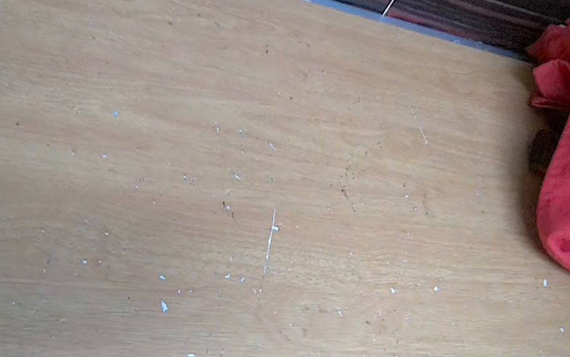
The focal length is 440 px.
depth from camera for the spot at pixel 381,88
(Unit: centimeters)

Around 52.1 cm.

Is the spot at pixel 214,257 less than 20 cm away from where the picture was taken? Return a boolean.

False

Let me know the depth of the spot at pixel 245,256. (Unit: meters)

Around 0.348 m.

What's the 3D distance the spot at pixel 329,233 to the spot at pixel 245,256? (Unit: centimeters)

Around 8.5 cm.

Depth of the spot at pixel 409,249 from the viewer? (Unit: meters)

Around 0.420 m.

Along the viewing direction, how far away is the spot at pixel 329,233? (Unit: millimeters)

Around 393 mm.

